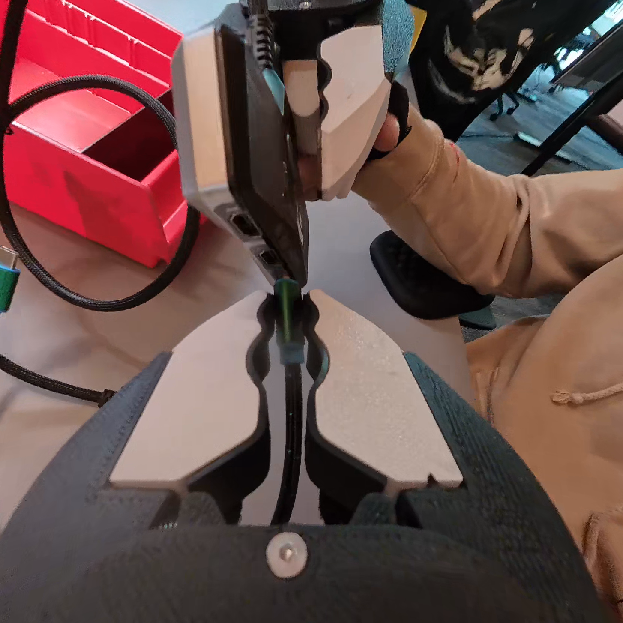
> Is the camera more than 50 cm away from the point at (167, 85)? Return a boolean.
False
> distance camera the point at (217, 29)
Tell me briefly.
That's 7.3 cm.
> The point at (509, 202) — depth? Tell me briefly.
About 37.1 cm.
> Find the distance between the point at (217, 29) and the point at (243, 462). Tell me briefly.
About 9.0 cm, straight-line.
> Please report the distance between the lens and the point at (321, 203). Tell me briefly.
About 45.0 cm from the camera.
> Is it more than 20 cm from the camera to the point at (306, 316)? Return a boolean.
False
